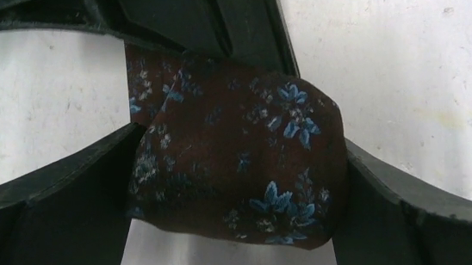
estimated width of the pinched fabric	6.0 centimetres.
the pinched fabric depth estimate	10.1 centimetres.
